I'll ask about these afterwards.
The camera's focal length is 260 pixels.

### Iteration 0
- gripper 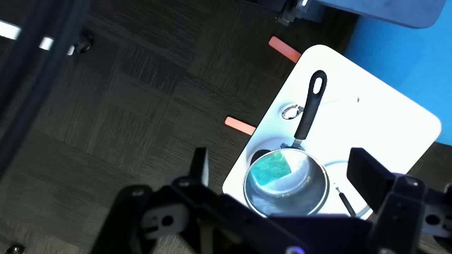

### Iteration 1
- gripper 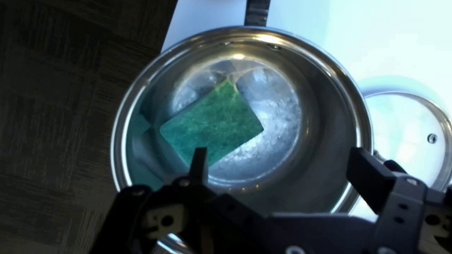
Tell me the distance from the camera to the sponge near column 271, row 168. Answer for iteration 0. That's 24.0 inches.
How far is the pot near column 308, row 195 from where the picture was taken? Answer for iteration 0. Close to 23.0 inches.
